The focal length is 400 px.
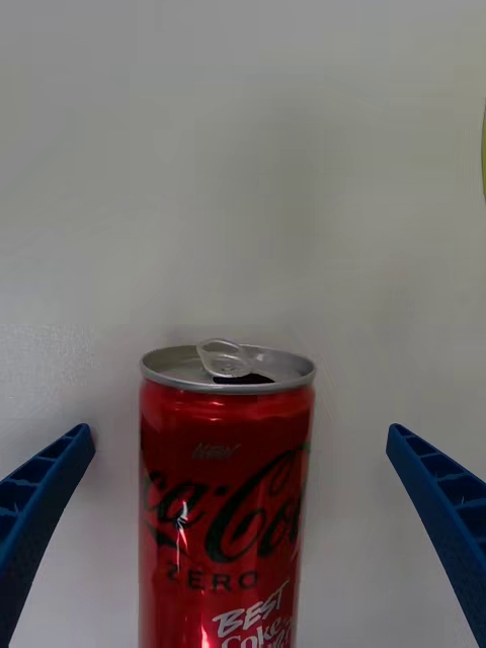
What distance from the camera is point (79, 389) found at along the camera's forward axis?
0.14 m

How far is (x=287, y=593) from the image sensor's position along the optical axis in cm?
11.1

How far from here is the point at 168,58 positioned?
0.13 m

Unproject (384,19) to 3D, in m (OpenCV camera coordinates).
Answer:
(0.052, -0.111, 0.142)

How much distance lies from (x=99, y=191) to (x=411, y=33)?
128mm

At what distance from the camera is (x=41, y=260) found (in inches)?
5.01

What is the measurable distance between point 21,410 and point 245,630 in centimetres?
9.6

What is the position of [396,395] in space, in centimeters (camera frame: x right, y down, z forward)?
(6.6, 3.0, 16.8)

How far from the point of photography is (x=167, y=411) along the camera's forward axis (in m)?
0.10

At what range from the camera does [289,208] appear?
0.475ft

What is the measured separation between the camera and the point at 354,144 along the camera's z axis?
5.79 inches

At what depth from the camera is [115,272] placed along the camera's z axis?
0.13 meters

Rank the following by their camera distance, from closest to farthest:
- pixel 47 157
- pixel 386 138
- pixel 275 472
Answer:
pixel 275 472 < pixel 47 157 < pixel 386 138

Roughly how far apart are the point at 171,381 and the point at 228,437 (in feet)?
0.06

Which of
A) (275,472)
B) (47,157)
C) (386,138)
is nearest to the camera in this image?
(275,472)

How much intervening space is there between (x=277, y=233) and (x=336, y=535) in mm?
131

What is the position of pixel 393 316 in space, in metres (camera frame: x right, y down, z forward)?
(0.062, -0.003, 0.162)

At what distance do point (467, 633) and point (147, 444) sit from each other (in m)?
0.21

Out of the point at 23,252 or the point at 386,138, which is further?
the point at 386,138

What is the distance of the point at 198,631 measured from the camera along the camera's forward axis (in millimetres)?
103

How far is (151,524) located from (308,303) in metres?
0.09

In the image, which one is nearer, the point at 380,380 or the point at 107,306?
the point at 107,306

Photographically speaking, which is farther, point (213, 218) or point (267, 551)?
point (213, 218)
